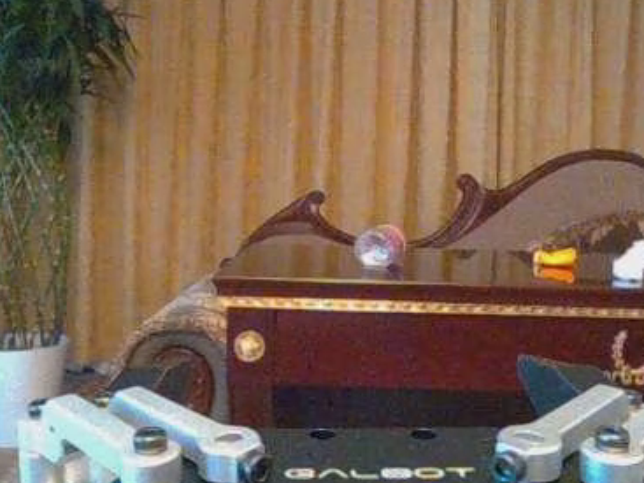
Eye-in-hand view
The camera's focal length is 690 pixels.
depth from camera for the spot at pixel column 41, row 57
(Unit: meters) Close to 2.320 m.
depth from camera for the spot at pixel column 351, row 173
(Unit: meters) Close to 3.113 m.
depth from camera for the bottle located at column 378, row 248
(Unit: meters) Close to 1.040 m.
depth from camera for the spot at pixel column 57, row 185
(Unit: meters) Close to 2.504 m.
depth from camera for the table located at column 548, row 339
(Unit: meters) Close to 0.977 m.
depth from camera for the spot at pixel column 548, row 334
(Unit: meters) Close to 0.976 m.
